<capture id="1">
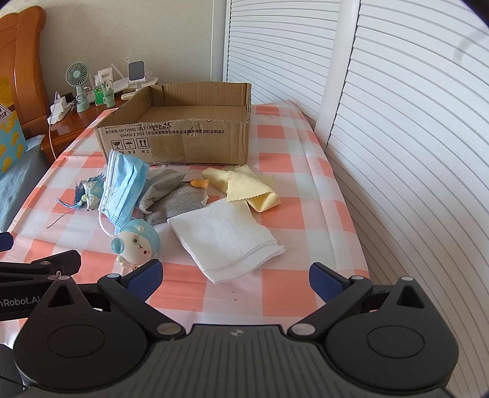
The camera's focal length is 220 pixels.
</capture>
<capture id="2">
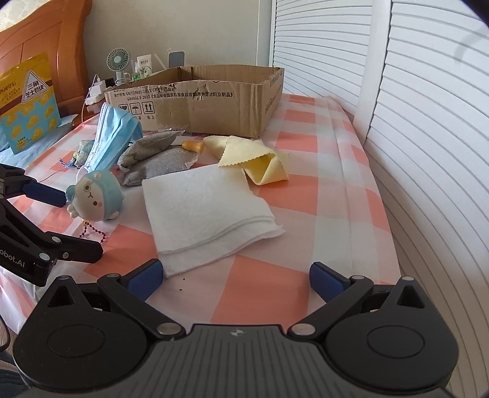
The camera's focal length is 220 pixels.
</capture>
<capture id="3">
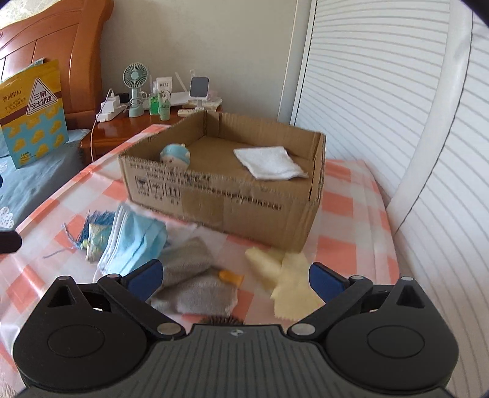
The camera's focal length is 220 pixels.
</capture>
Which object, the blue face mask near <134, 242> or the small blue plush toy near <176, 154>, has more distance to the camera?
The small blue plush toy

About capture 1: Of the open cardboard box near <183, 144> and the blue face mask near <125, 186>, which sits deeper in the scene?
The open cardboard box

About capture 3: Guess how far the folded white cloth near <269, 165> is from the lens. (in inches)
14.7 inches

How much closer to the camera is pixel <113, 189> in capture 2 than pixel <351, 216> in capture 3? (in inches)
5.8 inches

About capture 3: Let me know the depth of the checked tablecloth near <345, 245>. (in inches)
10.9 inches

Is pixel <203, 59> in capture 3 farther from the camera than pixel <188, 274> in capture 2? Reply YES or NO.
YES

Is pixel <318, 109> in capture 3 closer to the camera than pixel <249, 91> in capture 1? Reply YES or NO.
NO

